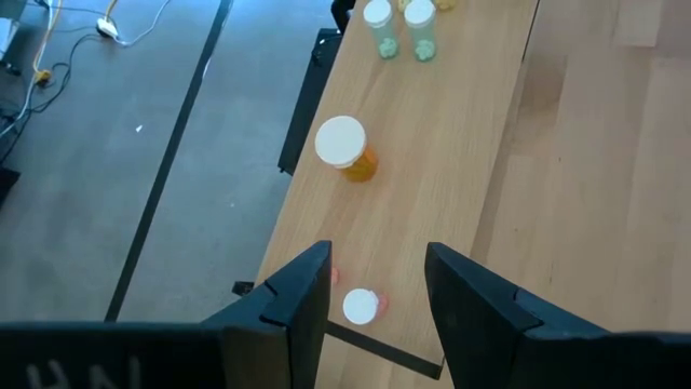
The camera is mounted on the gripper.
**Along the viewing direction, how far away is the orange bottle seen at (346,146)? Give it in mm.**
290mm

**I'd like to know the width of the pink bottle seen at (362,306). Give it in mm.**
30mm

**The orange bottle seen at (346,146) from the pink bottle seen at (362,306), distance? Give it in mm.**
129mm

**Please tell me the depth of the pink bottle seen at (362,306) as seen from the camera. Give it in mm.**
274mm

